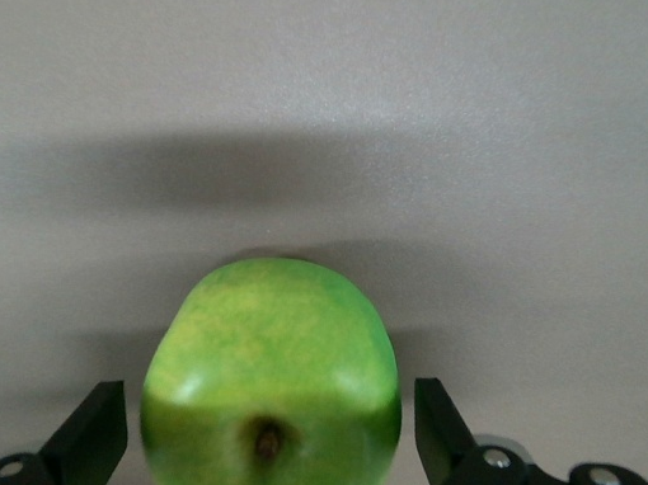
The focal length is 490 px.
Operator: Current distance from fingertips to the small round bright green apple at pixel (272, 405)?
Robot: 0.040 meters.
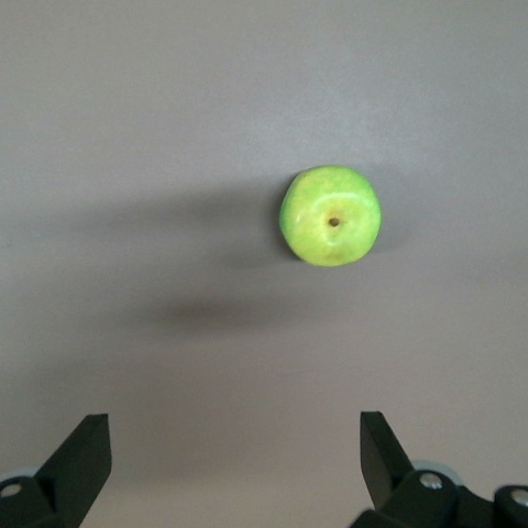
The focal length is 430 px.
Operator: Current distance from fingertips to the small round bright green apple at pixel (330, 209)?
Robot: 0.196 meters.
